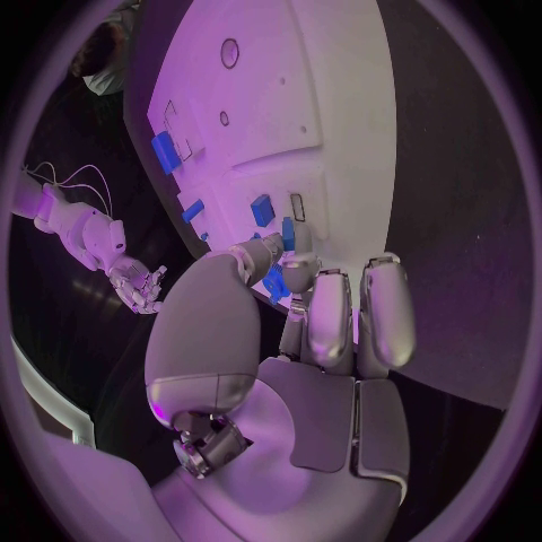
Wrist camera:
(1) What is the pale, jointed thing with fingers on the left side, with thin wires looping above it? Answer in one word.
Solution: Robot
(2) Depth estimate for the surface at [194, 120], please.
Solution: About 14.0 cm.
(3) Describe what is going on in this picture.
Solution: A grey robotic hand reaches toward a pale board with several small blue pieces on it. Another robot arm and hand is on the left, and part of a person is visible at the upper left. The view is circular with dark corners and a purple tint.
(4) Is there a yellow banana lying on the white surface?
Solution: No, there is no banana on the white surface.
